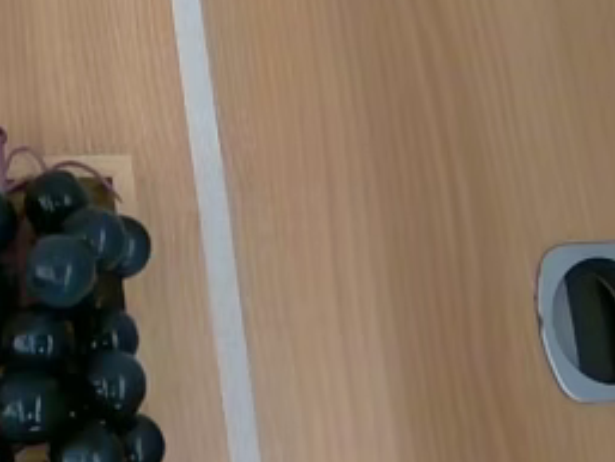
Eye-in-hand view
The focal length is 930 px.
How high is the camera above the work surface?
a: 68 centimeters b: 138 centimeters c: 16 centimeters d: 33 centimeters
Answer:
d
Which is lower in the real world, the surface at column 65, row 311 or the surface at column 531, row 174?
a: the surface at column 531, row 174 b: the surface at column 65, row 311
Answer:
a
